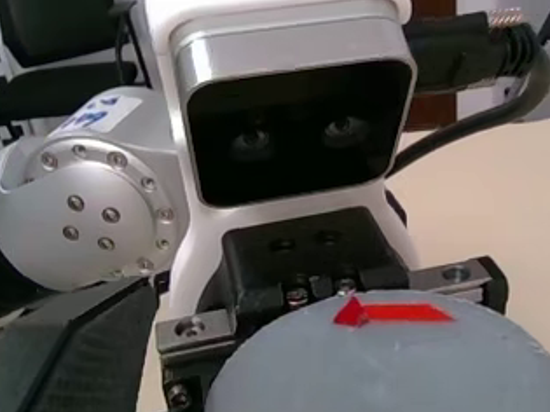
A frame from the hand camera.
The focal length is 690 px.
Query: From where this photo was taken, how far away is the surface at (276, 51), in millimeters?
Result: 128 millimeters
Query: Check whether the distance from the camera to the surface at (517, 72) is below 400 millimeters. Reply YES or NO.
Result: YES
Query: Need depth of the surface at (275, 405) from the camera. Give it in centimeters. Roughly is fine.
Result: 9 centimeters
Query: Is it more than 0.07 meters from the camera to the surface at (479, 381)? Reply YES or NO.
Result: YES
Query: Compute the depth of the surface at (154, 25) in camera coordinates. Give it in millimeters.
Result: 132 millimeters
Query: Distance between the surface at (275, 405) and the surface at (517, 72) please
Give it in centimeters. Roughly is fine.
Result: 13 centimeters
